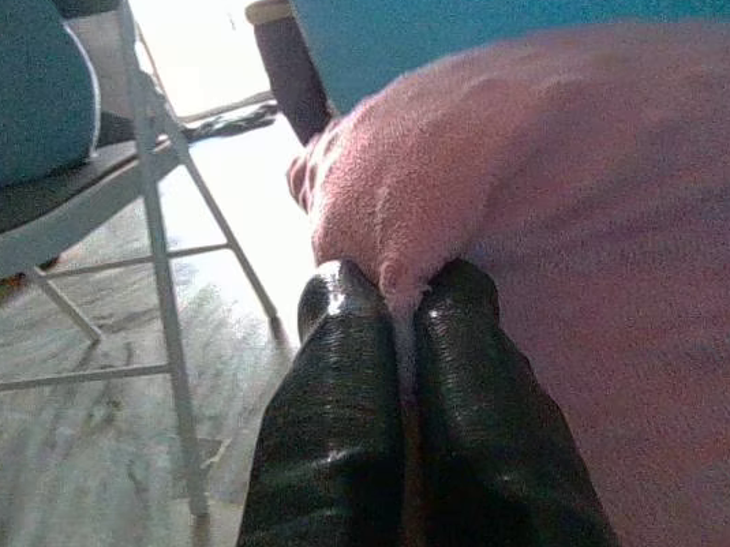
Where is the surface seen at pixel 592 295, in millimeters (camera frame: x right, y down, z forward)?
(40, 4, 99)

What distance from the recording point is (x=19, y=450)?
918mm

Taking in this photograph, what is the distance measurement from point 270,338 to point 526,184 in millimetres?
946

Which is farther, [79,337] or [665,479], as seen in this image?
[79,337]

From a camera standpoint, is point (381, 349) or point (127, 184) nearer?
point (381, 349)

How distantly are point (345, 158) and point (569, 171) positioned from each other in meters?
0.041

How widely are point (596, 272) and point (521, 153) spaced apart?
2.5 centimetres

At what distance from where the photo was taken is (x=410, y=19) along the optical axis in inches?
13.10

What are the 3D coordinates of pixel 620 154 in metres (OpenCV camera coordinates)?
(0.047, -0.022, 0.103)

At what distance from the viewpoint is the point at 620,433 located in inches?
3.39

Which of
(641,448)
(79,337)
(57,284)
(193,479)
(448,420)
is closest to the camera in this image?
(448,420)

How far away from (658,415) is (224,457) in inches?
31.30

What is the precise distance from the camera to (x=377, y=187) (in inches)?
3.73

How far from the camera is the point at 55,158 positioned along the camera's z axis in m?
0.749

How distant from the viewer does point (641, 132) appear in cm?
10.6

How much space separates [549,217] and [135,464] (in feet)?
2.867

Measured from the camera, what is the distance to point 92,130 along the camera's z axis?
76.4 cm

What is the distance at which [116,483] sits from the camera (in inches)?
31.81

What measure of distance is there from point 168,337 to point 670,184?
68.8 cm

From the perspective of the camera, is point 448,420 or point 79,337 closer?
point 448,420

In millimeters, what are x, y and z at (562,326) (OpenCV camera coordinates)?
(34, 9, 97)

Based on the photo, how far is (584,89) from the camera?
10.9cm

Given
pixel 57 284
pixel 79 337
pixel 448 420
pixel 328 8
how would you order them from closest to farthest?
pixel 448 420 < pixel 328 8 < pixel 79 337 < pixel 57 284
